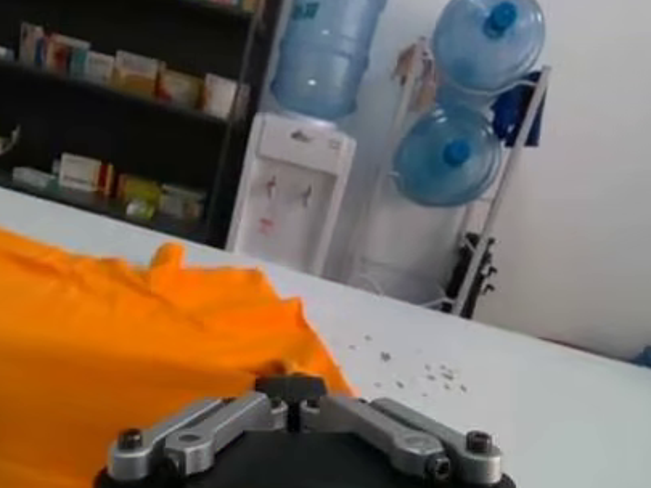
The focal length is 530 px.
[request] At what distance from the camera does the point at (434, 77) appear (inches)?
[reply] approximately 60.1 in
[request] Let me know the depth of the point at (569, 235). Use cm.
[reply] approximately 192.0 cm
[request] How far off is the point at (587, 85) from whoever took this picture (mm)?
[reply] approximately 1784 mm
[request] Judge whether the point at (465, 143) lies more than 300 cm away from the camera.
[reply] no
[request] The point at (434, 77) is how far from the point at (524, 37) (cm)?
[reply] approximately 25.0 cm
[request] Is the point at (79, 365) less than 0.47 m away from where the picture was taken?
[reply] yes
